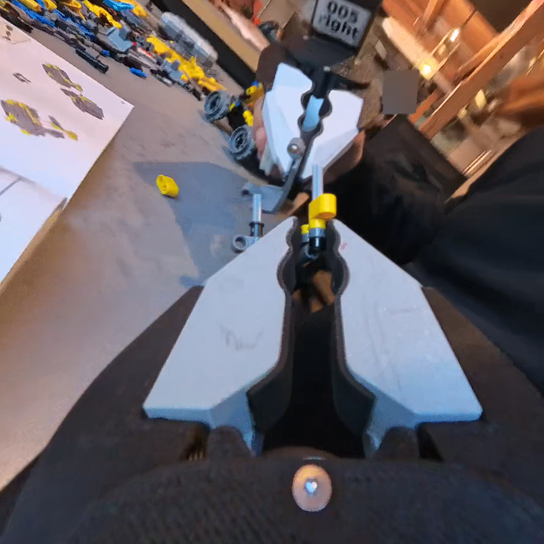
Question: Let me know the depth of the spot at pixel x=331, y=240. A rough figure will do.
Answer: I'd say 12 cm.

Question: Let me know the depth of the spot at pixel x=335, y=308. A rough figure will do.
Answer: I'd say 9 cm.

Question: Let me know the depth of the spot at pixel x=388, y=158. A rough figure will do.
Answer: I'd say 122 cm.

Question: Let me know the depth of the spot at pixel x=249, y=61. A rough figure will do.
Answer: I'd say 75 cm.

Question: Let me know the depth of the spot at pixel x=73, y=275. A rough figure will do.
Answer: I'd say 14 cm.

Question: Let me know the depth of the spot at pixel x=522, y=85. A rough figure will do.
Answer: I'd say 426 cm.

